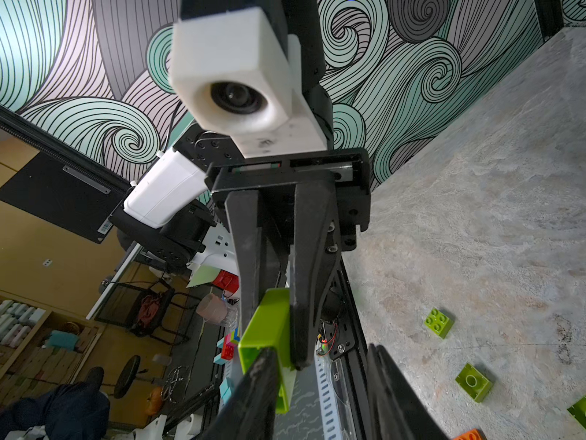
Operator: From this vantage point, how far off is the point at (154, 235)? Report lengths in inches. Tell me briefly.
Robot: Its depth is about 15.2 in.
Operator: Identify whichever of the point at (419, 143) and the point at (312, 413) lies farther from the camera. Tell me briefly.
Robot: I'd go with the point at (419, 143).
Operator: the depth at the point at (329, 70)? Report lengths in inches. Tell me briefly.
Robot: Around 23.0 in.
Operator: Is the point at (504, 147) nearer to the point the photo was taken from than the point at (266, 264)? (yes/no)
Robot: No.
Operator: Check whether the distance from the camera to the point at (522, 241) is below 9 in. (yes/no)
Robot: No.
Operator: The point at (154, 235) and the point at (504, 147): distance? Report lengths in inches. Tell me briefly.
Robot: Roughly 25.3 in in a straight line.
